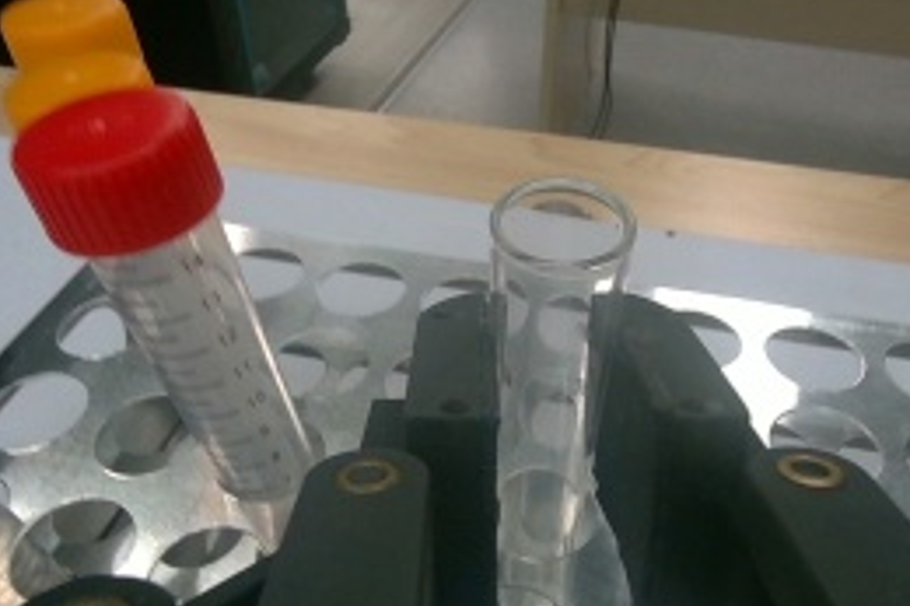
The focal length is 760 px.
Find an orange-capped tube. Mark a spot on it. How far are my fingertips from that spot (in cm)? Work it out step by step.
Where the fingertips would meet: at (549, 412), depth ≈ 11.2 cm
Orange-capped tube: at (64, 22), depth ≈ 12.9 cm
Ahead = object depth - fingertip depth = 12.9 - 11.2 = 1.7 cm
Right of the fingertips ≈ -8.1 cm
Down from the fingertips ≈ -6.5 cm
Total distance = √(ahead² + right² + down²) = √(1.7² + (-8.1)² + (-6.5)²) = 10.5 cm
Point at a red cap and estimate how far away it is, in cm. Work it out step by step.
Pixel: (110, 159)
Edges: (38, 207), (202, 137)
Span in pixels = √((202 - 38)² + (207 - 137)²) = 178 px
Physical span ≈ 1.9 cm
Depth = focal length × physical span / span in pixels = 760 × 1.9 / 178 = 8.1 cm
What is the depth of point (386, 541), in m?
0.064
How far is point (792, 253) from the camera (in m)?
0.294
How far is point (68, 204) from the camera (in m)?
0.082
